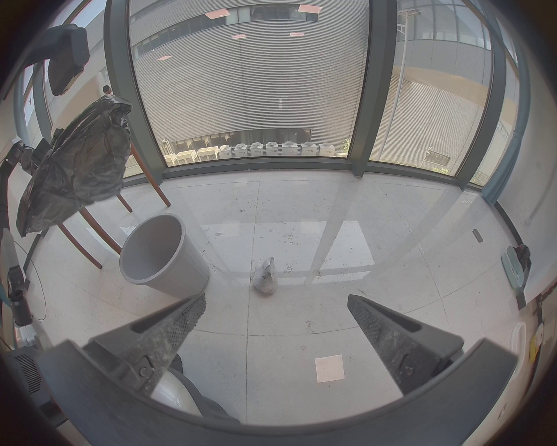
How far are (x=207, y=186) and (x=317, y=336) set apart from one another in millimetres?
974

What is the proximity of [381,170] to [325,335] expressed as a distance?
1172 mm

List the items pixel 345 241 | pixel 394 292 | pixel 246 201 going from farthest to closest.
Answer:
pixel 246 201 > pixel 345 241 > pixel 394 292

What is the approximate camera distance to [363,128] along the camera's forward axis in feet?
2.419

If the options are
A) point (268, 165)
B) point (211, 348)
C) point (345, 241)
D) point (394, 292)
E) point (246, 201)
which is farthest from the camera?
point (268, 165)

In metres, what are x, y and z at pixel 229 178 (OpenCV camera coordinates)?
(-0.327, -0.314, 0.951)

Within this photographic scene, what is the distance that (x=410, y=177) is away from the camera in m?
1.006

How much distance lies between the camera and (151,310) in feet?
1.368

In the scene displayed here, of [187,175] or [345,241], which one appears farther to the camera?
[187,175]

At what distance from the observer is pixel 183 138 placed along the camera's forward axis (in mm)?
856

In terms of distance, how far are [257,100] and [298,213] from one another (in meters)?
0.719

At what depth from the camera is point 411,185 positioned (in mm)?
924

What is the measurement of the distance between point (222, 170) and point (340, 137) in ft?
2.836

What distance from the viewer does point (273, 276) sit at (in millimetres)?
482

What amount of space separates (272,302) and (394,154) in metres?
1.341

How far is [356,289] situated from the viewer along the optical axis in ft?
1.588

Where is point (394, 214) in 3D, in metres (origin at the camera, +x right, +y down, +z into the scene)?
(0.664, -0.063, 0.727)

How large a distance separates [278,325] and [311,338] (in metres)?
0.112

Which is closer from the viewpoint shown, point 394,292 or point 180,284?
point 180,284

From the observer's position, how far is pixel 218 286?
503 mm

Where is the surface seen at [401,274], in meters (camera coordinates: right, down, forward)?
(0.513, 0.206, 0.502)

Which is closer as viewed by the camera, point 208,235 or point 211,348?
point 211,348

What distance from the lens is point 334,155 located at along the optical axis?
1.011m
